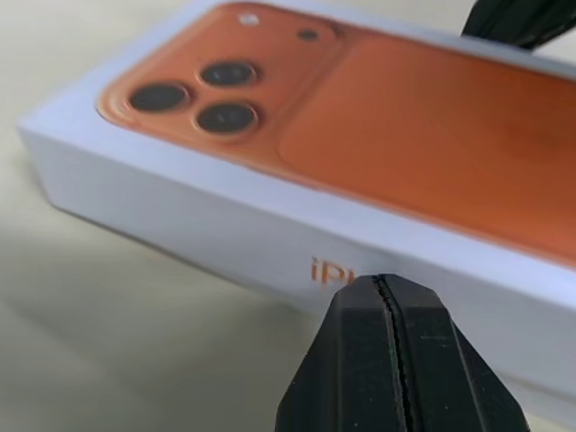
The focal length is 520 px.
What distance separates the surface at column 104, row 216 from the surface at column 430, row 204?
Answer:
0.081 m
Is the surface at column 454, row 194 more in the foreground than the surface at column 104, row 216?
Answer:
yes
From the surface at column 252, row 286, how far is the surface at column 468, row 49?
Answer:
0.088 m
